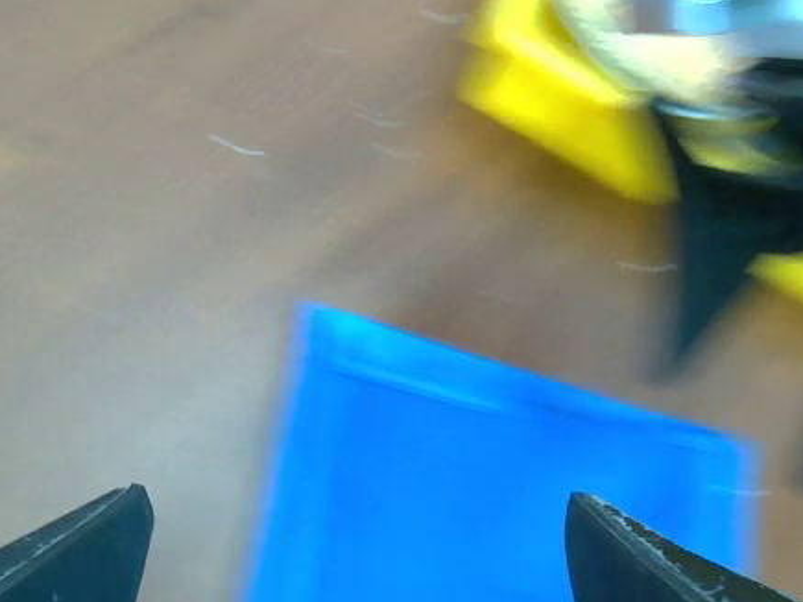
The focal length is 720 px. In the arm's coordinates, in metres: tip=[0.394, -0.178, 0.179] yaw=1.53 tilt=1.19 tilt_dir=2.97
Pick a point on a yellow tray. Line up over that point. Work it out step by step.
Yellow tray: pixel (527, 76)
Going straight down, the gripper lands at: (245, 571)
Offset right in the image ≈ 0.130 m
Offset up in the image ≈ 0.265 m
Image right, in the arm's axes = (cos(yaw), sin(yaw)) = (cos(1.53), sin(1.53)) = (0.041, 0.999)
Image up, in the arm's axes = (-sin(yaw), cos(yaw)) = (-0.999, 0.041)
Move = offset right × image right + offset up × image up = 0.130 × (0.041, 0.999) + 0.265 × (-0.999, 0.041) = (-0.259, 0.141) m
Target = tip + move = (0.394, -0.178) + (-0.259, 0.141) = (0.135, -0.037) m
Distance to move = √((-0.259)² + 0.141²) = 0.295 m
Already lined up (within 0.02 m)? 0.295 ≥ 0.02, so no
